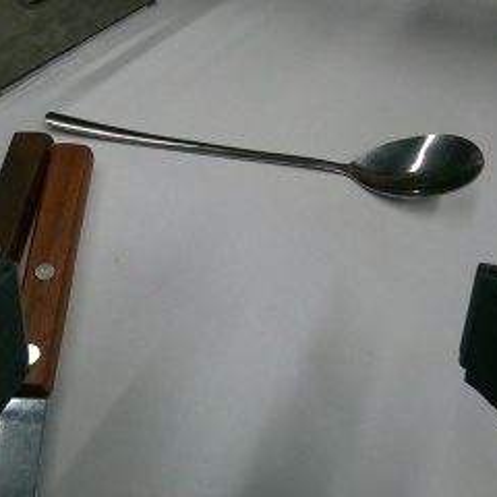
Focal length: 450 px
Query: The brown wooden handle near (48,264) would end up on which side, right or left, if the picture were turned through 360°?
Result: Left.
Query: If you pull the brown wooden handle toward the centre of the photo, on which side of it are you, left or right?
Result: Right.
